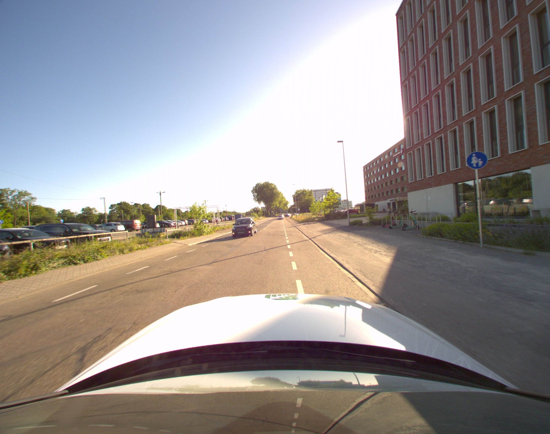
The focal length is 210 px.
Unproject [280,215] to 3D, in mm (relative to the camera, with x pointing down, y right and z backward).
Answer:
(-48, 589, -69208)

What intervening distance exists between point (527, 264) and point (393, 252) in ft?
9.70

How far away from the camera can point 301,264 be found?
636 cm

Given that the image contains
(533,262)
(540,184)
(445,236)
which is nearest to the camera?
(533,262)

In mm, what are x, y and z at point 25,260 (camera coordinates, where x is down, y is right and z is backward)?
(1435, -8239, -6694)

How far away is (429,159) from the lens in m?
17.8

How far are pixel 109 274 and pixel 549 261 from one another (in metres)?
11.5

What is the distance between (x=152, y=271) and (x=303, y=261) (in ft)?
15.1

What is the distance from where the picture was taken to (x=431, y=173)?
58.3 ft

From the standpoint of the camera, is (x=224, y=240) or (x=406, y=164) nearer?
(x=224, y=240)

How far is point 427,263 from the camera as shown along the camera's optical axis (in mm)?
5492

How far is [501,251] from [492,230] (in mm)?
1477

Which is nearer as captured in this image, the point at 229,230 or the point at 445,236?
the point at 445,236

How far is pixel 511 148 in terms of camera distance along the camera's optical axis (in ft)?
36.4

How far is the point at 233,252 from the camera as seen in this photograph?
8.56m

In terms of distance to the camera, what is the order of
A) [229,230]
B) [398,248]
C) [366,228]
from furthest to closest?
[229,230]
[366,228]
[398,248]

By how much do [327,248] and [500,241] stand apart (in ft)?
18.5

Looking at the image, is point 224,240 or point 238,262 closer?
point 238,262

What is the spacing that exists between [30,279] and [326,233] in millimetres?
13565

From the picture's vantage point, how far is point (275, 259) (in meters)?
6.99

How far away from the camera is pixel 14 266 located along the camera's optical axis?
21.5 ft

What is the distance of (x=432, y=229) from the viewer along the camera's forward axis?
9.64 metres

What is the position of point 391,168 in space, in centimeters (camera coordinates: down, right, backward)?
(-1483, 3556, -6475)
